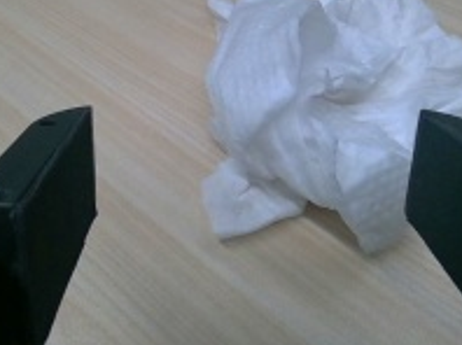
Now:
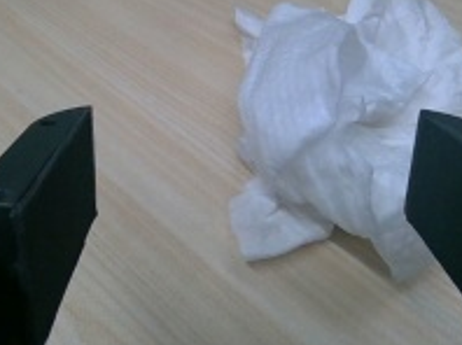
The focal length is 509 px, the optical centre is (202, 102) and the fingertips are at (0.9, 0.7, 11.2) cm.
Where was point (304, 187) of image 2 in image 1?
[271, 161]
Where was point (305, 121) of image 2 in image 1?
[268, 94]
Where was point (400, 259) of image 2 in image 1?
[367, 229]
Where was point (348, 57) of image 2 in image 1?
[313, 31]
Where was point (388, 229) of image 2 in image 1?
[354, 199]
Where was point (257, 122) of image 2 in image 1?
[223, 98]
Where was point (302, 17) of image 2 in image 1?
out of view
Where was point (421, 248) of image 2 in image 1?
[389, 219]
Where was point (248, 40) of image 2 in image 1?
[221, 24]
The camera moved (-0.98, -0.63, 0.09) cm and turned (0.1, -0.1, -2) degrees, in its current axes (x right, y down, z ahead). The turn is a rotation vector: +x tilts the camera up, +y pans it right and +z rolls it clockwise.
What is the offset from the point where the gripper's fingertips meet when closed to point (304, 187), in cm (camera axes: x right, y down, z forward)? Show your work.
Same point in image 1: (271, 161)
Lens distortion: small
With the camera's turn undone = (271, 161) rotated by (-0.1, 0.1, 2) degrees = (270, 164)
Shift in x = 270 - 304 = -34 px
Pixels from centre = 270 - 202 = 68 px
Depth = (focal length * move right - pixels from centre * move ahead) / shift = (509 * (-0.98) - 68 * 0.09) / (-34) = (-498.82 - 6.12) / (-34) = -504.94 / (-34) = 14.9 cm
Right of the camera = (x - centre x) * depth / focal length = (304 - 202) * 14.9 / 509 = 3.0 cm
Down from the camera = (y - centre y) * depth / focal length = (187 - 102) * 14.9 / 509 = 2.5 cm
From the fingertips = (right, down, depth) - fingertips = (3.0, 2.5, 14.9) - (0.9, 0.7, 11.2) = (2.1, 1.8, 3.7) cm
Is that point where the fingertips would close? no
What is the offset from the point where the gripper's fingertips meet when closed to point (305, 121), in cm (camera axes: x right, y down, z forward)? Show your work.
Same point in image 1: (268, 94)
Lens distortion: small
With the camera's turn undone = (268, 94) rotated by (-0.1, 0.1, 2) degrees = (269, 97)
Shift in x = 269 - 305 = -36 px
Pixels from centre = 269 - 202 = 67 px
Depth = (focal length * move right - pixels from centre * move ahead) / shift = (509 * (-0.98) - 67 * 0.09) / (-36) = (-498.82 - 6.03) / (-36) = -504.85 / (-36) = 14.0 cm
Right of the camera = (x - centre x) * depth / focal length = (305 - 202) * 14.0 / 509 = 2.8 cm
Down from the camera = (y - centre y) * depth / focal length = (121 - 102) * 14.0 / 509 = 0.5 cm
From the fingertips = (right, down, depth) - fingertips = (2.8, 0.5, 14.0) - (0.9, 0.7, 11.2) = (1.9, -0.2, 2.8) cm
Is that point where the fingertips would close? no
